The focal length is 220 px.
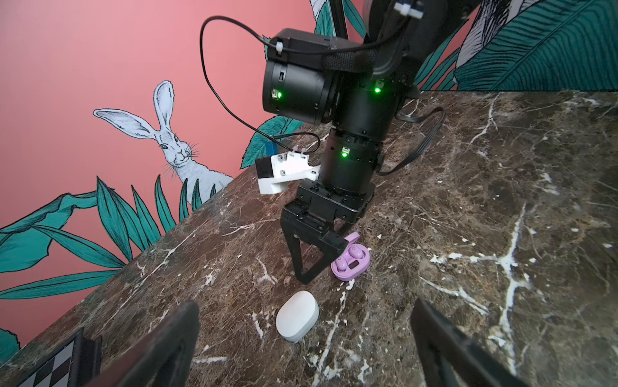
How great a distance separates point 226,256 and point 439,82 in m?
0.75

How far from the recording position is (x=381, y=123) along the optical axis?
0.640 ft

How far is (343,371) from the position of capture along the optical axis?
0.804 ft

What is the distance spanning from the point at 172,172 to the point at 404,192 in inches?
22.07

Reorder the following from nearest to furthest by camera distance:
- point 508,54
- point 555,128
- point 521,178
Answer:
1. point 521,178
2. point 555,128
3. point 508,54

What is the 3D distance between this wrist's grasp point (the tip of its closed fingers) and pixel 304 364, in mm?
227

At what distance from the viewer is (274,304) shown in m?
0.33

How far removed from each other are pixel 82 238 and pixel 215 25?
1.867 feet

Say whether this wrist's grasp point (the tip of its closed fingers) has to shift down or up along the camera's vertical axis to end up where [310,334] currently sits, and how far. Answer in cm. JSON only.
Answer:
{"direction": "down", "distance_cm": 13.0}

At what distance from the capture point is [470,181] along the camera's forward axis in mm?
362

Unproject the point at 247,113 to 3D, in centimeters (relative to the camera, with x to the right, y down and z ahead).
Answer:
(-17.0, -20.9, 66.1)

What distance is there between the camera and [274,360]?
0.909 feet

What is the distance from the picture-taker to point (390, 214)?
0.37 meters

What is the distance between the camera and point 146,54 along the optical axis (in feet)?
1.58

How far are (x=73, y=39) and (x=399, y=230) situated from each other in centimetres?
67.6

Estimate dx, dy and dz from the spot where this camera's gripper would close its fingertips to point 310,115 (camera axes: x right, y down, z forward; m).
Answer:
(0.008, -0.111, 0.103)

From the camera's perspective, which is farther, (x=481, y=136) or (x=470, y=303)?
(x=481, y=136)

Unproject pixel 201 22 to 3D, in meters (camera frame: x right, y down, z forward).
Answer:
(-0.246, -0.374, 0.529)

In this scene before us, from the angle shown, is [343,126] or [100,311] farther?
[100,311]

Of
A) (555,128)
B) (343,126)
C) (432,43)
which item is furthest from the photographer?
(555,128)

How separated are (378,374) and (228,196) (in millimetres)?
485

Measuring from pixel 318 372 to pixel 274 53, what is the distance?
1.035ft

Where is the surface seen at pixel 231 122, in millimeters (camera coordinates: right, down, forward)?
(-209, -177, 641)

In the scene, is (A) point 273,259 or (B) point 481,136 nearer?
(A) point 273,259

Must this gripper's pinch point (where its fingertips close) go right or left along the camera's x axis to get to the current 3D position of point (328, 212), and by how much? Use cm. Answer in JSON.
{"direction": "right", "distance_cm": 2.5}

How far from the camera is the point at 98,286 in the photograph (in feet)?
1.75

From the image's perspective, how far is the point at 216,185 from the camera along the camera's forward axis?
65.9 centimetres
